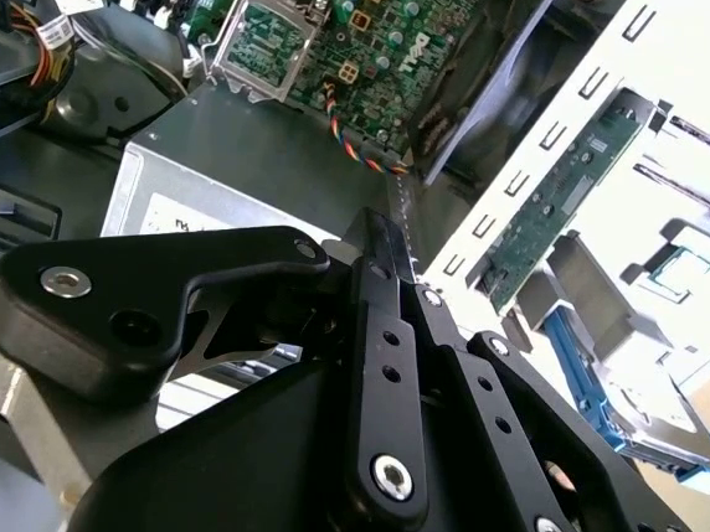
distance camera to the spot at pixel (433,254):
22.0 centimetres
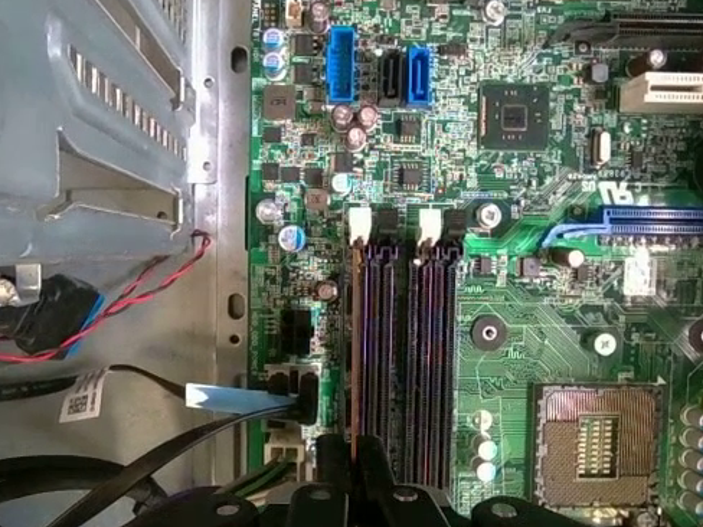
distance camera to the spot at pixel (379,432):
18.6 centimetres
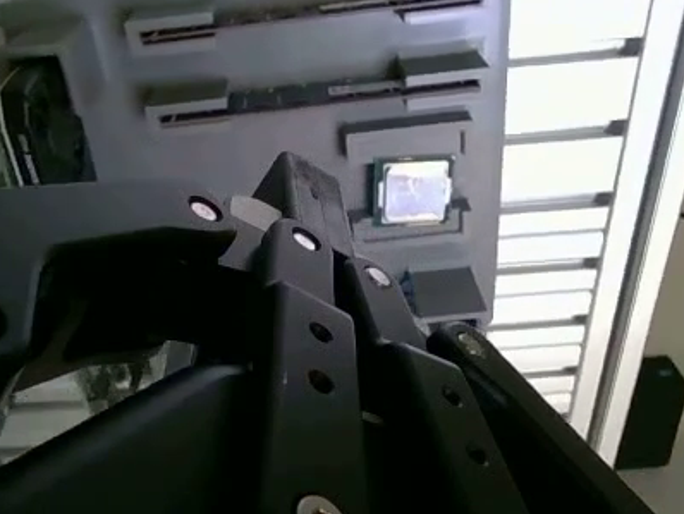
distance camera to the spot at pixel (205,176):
31.9 centimetres
